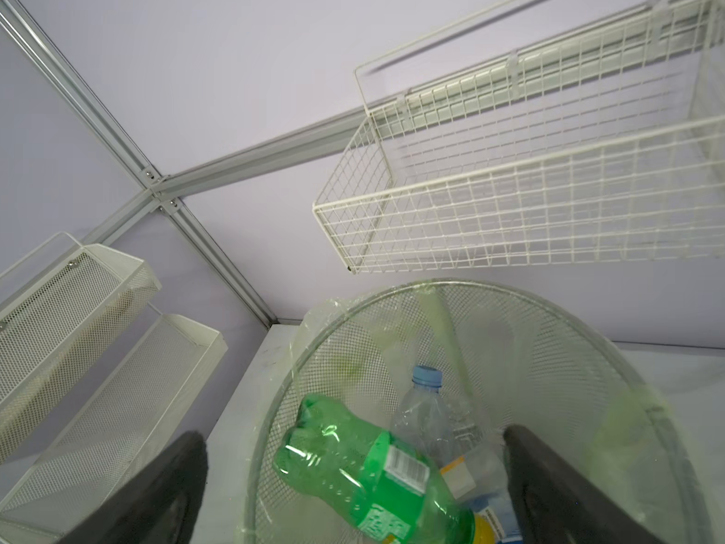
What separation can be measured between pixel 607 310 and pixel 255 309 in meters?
0.715

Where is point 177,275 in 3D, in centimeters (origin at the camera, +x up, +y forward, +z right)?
(-0.7, 64.5, -39.3)

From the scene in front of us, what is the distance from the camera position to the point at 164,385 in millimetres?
583

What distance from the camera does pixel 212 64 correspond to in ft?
1.278

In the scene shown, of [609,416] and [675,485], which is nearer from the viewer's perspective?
[675,485]

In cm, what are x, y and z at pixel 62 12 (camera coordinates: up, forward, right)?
(34.0, 41.4, -42.1)

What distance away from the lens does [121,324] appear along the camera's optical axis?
43.8 centimetres

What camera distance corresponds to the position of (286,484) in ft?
0.829

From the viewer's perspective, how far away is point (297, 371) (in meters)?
0.287

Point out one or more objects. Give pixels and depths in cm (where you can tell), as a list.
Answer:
- green bottle (363, 472): 24.1 cm
- white wire basket (538, 188)

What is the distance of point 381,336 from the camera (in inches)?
12.88

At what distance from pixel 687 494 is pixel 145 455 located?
572 millimetres

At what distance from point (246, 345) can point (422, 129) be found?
65.6 cm

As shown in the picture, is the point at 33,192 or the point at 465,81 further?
the point at 33,192

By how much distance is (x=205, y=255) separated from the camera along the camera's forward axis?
27.20 inches

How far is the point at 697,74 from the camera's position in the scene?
25.0cm

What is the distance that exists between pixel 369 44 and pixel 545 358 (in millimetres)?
316

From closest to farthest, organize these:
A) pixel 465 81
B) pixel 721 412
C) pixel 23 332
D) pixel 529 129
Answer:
pixel 465 81 → pixel 529 129 → pixel 721 412 → pixel 23 332
